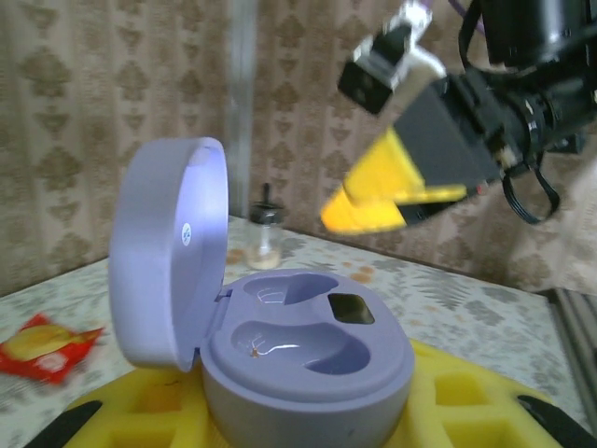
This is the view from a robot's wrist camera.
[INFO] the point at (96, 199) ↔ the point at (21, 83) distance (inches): 7.8
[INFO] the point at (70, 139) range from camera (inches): 21.6
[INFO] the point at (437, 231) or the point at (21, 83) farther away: point at (437, 231)
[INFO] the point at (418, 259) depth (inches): 31.0
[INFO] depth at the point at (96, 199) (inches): 24.0
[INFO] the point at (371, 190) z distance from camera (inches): 7.4
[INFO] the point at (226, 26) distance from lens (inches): 31.3
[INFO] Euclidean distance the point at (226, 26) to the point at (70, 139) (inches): 17.1
